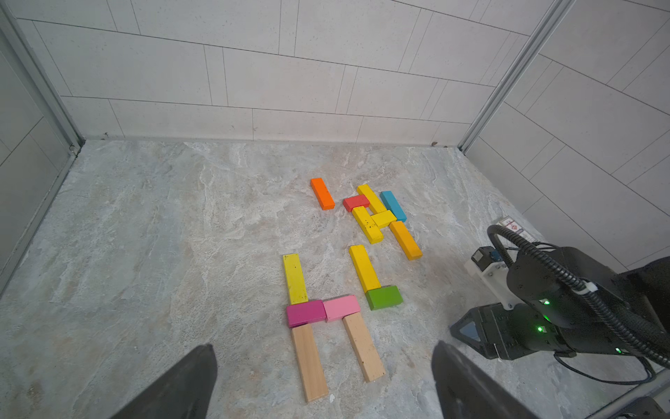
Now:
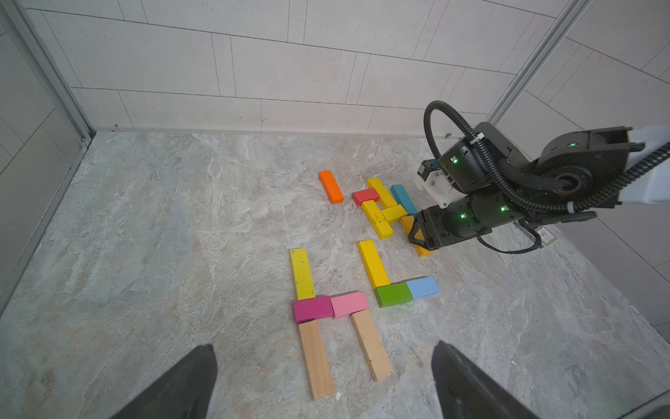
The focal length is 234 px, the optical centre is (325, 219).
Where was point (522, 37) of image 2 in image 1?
[499, 52]
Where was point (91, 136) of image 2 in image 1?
[80, 145]
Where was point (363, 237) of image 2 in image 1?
[354, 242]
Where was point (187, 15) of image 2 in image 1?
[180, 28]
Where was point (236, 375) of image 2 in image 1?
[230, 381]
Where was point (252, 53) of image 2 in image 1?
[244, 64]
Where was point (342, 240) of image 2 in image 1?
[334, 245]
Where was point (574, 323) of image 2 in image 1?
hidden
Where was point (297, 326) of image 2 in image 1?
[291, 330]
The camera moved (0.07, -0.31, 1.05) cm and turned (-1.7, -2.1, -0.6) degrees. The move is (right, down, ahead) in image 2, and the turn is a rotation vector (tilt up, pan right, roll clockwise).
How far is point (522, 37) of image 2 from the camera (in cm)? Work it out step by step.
Same point in image 1: (499, 52)
Lens distortion: small, but non-square pixels can throw off triangulation
Depth ≈ 62.2 cm
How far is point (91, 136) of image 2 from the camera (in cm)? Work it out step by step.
Same point in image 1: (80, 145)
Lens distortion: small
Corrected for the turn = (80, 145) rotated by (1.7, 2.1, 0.6) degrees = (96, 138)
Shift in x = 96 - 91 = 5 px, too small to triangulate
Depth ≈ 52.5 cm
